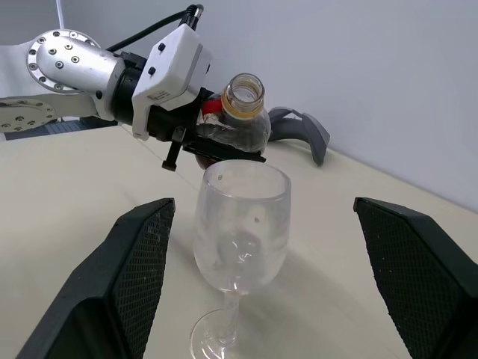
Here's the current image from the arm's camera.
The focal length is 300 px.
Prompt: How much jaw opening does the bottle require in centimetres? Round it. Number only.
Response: 5

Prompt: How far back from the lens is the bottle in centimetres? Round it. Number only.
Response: 23

